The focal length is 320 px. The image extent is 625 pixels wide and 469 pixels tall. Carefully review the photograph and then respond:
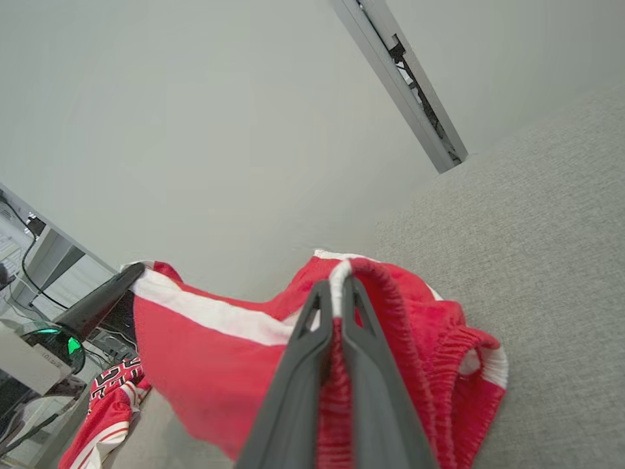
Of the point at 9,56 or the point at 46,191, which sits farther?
the point at 46,191

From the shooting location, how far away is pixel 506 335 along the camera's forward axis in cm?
16.8

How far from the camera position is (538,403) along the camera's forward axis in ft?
0.45

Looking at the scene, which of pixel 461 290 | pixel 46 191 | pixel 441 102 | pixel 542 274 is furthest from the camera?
pixel 46 191

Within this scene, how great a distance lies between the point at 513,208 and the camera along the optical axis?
0.23 metres

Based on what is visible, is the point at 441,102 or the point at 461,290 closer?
the point at 461,290

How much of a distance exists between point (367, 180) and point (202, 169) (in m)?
0.37

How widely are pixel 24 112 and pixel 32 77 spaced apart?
4.25 inches

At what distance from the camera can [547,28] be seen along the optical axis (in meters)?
0.46

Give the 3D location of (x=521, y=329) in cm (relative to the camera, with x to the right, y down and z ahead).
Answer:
(11.1, 5.1, 16.5)

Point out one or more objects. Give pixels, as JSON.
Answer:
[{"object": "garment", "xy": [210, 364]}]

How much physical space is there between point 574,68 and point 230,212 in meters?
0.73

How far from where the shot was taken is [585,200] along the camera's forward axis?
7.69 inches

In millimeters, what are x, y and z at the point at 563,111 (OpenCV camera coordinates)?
(248, -122, 300)

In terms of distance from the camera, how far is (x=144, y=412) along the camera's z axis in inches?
18.05

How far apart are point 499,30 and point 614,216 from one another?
1.482 feet

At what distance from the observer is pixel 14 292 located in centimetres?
124.0

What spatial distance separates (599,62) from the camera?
46.5cm
